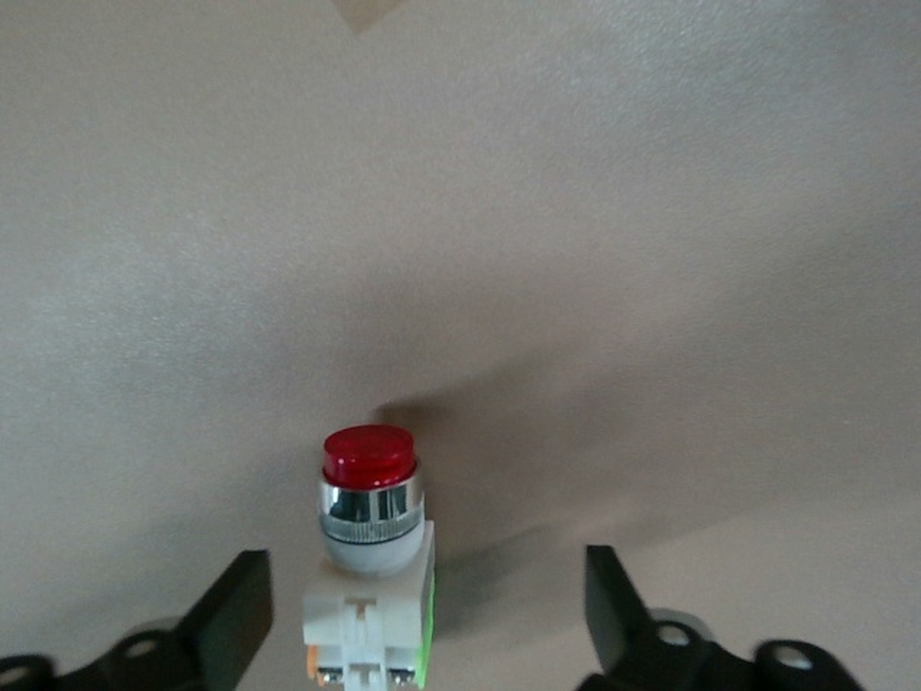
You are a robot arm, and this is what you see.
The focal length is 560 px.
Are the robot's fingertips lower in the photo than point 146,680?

No.

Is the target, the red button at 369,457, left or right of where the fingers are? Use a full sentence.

The lateral correction needed for the red button at 369,457 is to the left.

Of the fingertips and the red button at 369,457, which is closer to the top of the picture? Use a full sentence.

The red button at 369,457 is nearer the top of the picture than the fingertips.

